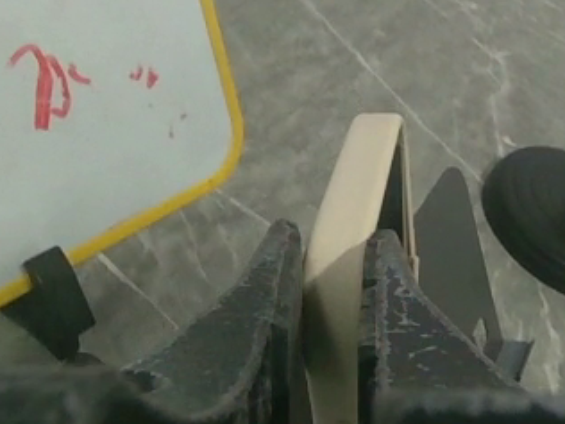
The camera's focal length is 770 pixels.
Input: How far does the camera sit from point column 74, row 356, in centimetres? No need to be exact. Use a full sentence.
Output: In camera coordinates, point column 74, row 356 has a depth of 29 cm.
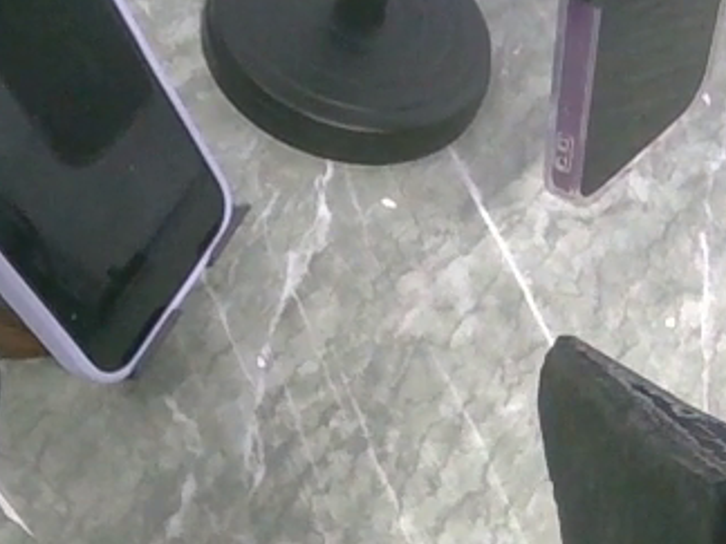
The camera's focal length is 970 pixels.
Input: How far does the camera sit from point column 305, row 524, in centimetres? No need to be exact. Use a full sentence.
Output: In camera coordinates, point column 305, row 524 has a depth of 28 cm.
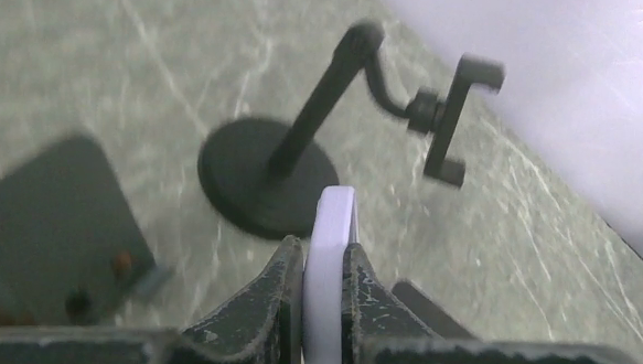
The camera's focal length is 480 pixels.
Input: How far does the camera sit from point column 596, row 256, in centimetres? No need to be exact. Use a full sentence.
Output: In camera coordinates, point column 596, row 256 has a depth of 54 cm.
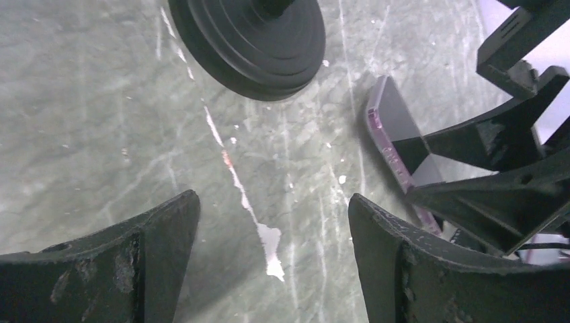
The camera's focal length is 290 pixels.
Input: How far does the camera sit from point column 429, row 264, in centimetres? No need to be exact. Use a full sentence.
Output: In camera coordinates, point column 429, row 264 has a depth of 7 cm.
